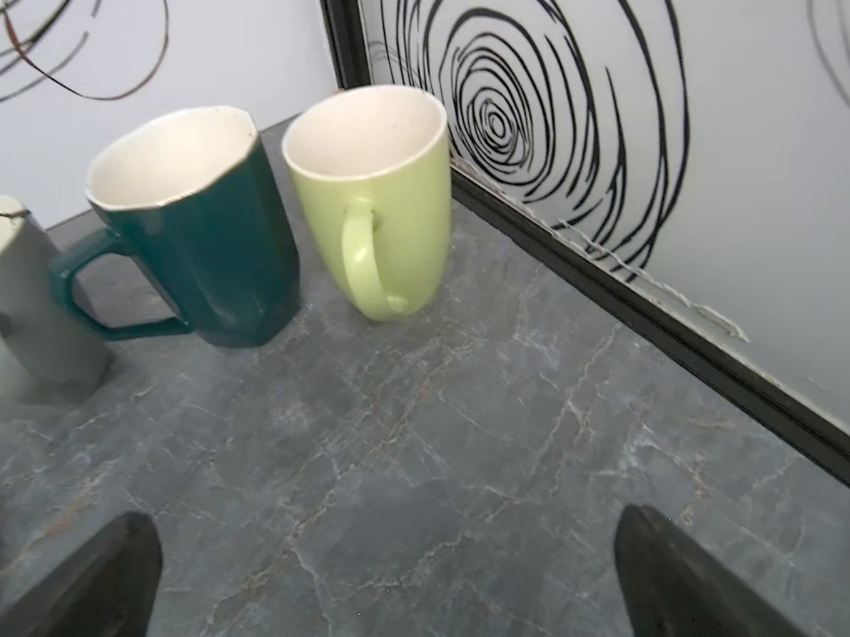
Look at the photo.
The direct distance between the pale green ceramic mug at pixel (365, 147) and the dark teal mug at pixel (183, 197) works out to 11.0 centimetres.
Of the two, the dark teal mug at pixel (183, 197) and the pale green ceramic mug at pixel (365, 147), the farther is the pale green ceramic mug.
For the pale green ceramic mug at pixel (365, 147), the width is 7.1 centimetres.
